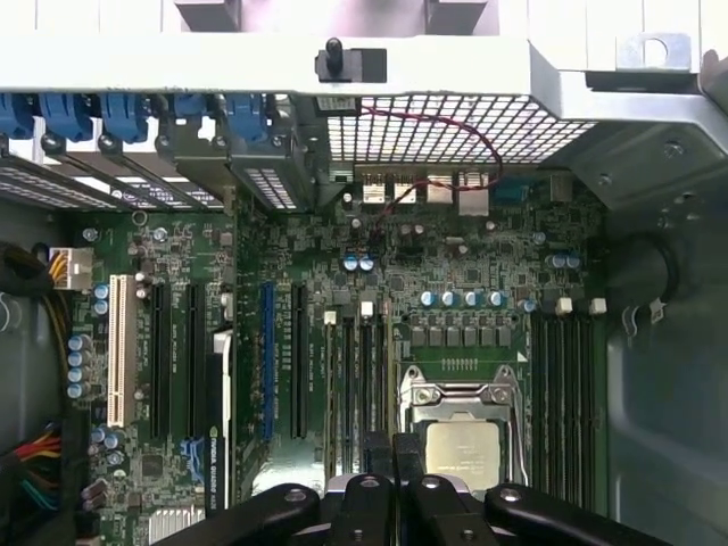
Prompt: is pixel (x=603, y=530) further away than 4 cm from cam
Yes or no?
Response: yes

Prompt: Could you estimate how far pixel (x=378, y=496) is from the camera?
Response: Roughly 10.7 cm from the viewpoint.

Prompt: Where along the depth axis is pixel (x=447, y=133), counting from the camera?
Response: I'd estimate 19.4 cm.

